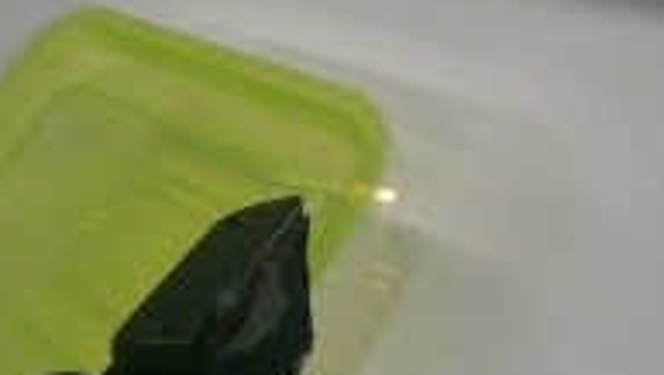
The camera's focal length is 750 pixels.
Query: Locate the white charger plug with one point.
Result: no white charger plug in view
